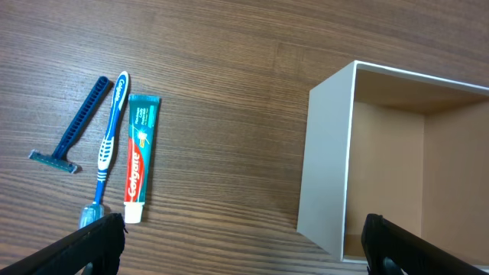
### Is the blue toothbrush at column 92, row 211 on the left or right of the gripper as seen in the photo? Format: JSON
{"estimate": "left"}

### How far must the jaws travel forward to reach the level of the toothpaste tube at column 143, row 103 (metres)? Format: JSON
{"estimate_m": 0.205}

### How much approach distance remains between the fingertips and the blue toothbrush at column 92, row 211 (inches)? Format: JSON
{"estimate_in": 5.1}

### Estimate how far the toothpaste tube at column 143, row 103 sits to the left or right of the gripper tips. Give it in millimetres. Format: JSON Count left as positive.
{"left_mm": 118}

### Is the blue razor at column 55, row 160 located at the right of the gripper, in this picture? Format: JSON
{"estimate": false}

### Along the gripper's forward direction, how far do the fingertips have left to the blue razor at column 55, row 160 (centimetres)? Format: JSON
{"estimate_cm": 14.8}

